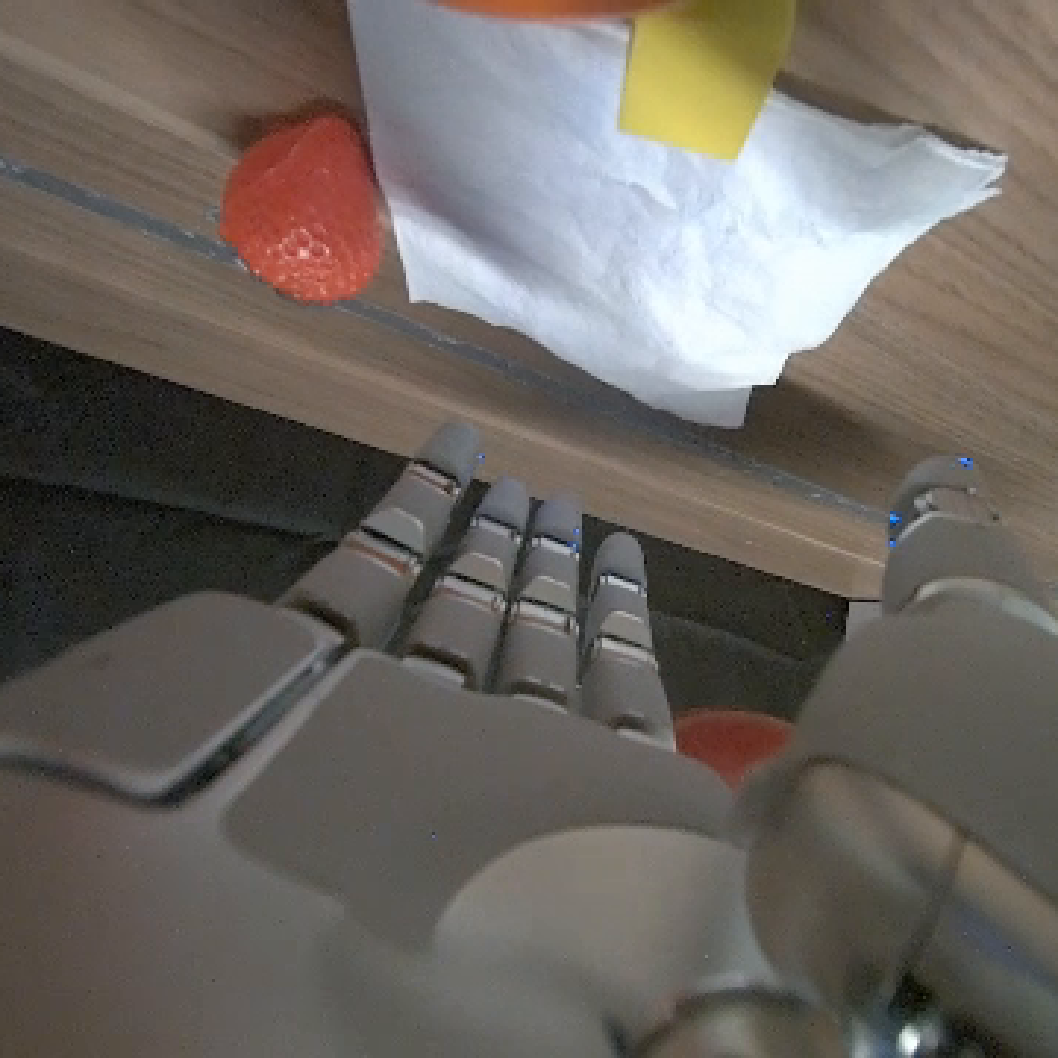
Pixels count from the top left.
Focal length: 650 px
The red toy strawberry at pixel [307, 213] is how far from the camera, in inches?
7.0 in
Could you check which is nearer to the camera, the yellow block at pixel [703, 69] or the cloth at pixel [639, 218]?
the yellow block
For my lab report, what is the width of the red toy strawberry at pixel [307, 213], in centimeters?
4.6 cm
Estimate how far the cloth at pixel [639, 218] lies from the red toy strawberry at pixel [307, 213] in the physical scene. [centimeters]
9.1 cm
